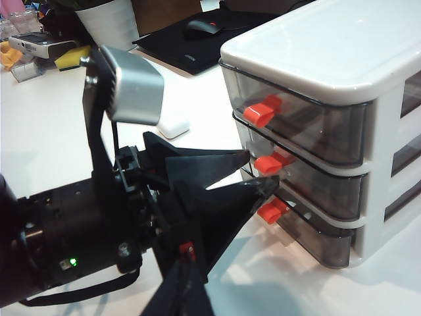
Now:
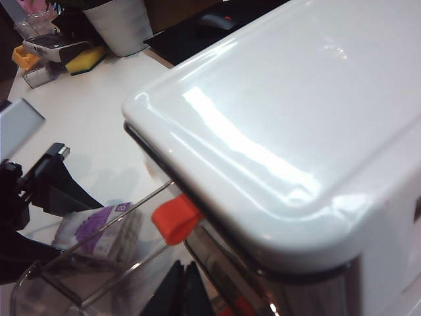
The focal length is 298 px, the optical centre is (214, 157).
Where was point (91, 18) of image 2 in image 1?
[83, 18]
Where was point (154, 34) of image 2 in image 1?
[141, 37]
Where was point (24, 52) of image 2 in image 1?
[6, 49]
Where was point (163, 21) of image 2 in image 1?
[148, 26]
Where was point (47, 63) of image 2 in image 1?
[34, 59]
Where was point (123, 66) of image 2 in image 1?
hidden
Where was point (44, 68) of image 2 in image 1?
[32, 63]
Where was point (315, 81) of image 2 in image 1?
[313, 38]
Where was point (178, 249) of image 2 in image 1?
hidden
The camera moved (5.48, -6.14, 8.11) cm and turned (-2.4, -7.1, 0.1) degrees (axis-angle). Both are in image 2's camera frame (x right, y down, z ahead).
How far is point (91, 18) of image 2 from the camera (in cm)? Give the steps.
Same point in image 1: (83, 18)
Lens distortion: small
With the camera's turn undone = (83, 18) rotated by (2.4, 7.1, -0.1) degrees = (123, 9)
Shift in x = 123 − 91 = 32 px
Pixels from centre = 123 − 214 = -91 px
Depth = (focal length × move right − pixels from centre × move ahead) / shift = (298 × 5.48 − (-91) × 8.11) / 32 = (1633.04 − (-738.01)) / 32 = 2371.05 / 32 = 74.1 cm
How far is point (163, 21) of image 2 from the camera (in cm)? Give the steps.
Same point in image 1: (148, 26)
Lens distortion: small
With the camera's turn undone = (148, 26) rotated by (2.4, 7.1, -0.1) degrees = (185, 14)
Shift in x = 185 − 163 = 22 px
Pixels from centre = 185 − 214 = -29 px
Depth = (focal length × move right − pixels from centre × move ahead) / shift = (298 × 5.48 − (-29) × 8.11) / 22 = (1633.04 − (-235.19)) / 22 = 1868.23 / 22 = 84.9 cm
